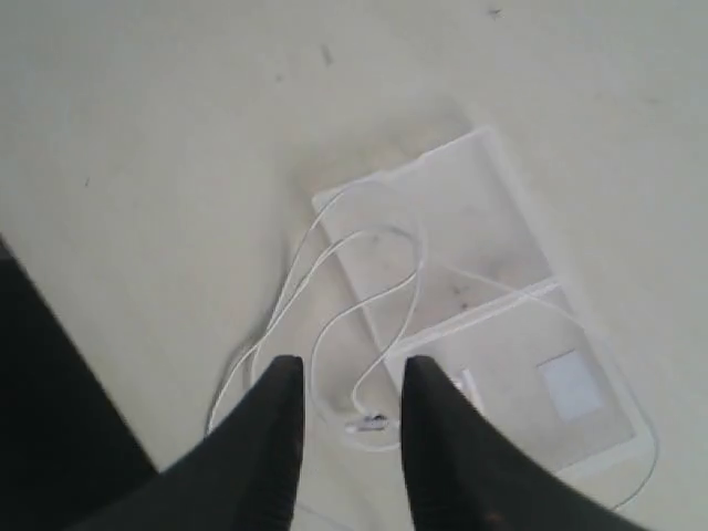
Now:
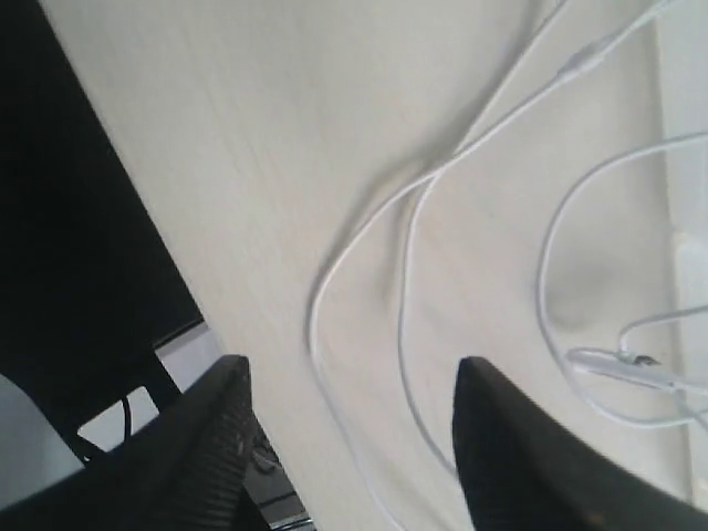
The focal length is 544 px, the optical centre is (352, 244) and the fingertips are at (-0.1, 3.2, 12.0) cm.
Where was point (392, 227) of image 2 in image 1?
[242, 376]
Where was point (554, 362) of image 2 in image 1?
[337, 431]
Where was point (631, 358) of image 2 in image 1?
[371, 417]
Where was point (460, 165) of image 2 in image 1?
[270, 336]
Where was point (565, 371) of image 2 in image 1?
[344, 435]
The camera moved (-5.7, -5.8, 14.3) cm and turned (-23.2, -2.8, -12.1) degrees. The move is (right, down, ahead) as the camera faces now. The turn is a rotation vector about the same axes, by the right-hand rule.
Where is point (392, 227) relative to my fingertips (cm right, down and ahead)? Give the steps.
In image 1: (242, 376)
Lens distortion: small
Corrected for the turn = (242, 376) rotated by (23.2, 2.8, 12.1) degrees = (269, 131)
Parallax in x = 269 − 392 = -123 px
Pixels from centre = 269 − 352 = -83 px
Depth = (focal length × move right − pixels from centre × move ahead) ÷ parallax = (544 × (-5.7) − (-83) × 14.3) ÷ (-123) = (-3100.8 − (-1186.9)) ÷ (-123) = -1913.9 ÷ (-123) = 15.6 cm
Right of the camera = (x − centre x) × depth ÷ focal length = (392 − 352) × 15.6 ÷ 544 = 1.1 cm
Down from the camera = (y − centre y) × depth ÷ focal length = (227 − 244) × 15.6 ÷ 544 = -0.5 cm
Offset = (right, down, depth) − fingertips = (1.1, -0.5, 15.6) − (-0.1, 3.2, 12.0) = (1.2, -3.7, 3.6) cm
Would closing now pinch that exact spot? no
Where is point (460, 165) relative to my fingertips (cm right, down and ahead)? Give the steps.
In image 1: (270, 336)
Lens distortion: small
Corrected for the turn = (270, 336) rotated by (23.2, 2.8, 12.1) degrees = (302, 97)
Parallax in x = 302 − 460 = -158 px
Pixels from centre = 302 − 352 = -50 px
Depth = (focal length × move right − pixels from centre × move ahead) ÷ parallax = (544 × (-5.7) − (-50) × 14.3) ÷ (-158) = (-3100.8 − (-715)) ÷ (-158) = -2385.8 ÷ (-158) = 15.1 cm
Right of the camera = (x − centre x) × depth ÷ focal length = (460 − 352) × 15.1 ÷ 544 = 3.0 cm
Down from the camera = (y − centre y) × depth ÷ focal length = (165 − 244) × 15.1 ÷ 544 = -2.2 cm
Offset = (right, down, depth) − fingertips = (3.0, -2.2, 15.1) − (-0.1, 3.2, 12.0) = (3.1, -5.4, 3.1) cm
Would closing now pinch that exact spot? no
